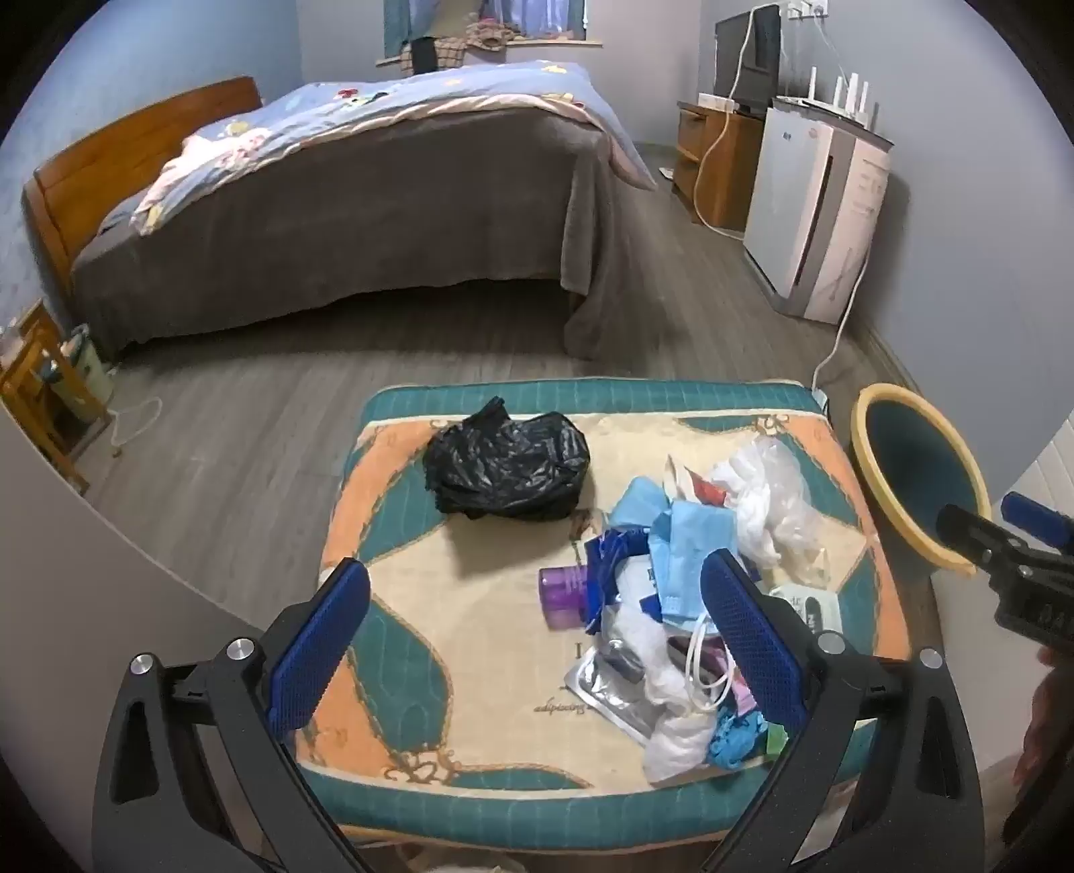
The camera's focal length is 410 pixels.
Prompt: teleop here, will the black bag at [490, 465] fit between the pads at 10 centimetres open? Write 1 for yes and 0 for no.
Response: 0

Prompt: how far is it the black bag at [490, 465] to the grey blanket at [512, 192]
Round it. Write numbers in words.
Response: Fifty-six centimetres.

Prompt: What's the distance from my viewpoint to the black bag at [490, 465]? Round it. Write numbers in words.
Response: Thirty-four centimetres.

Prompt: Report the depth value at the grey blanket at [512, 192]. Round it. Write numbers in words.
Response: Sixty-four centimetres.

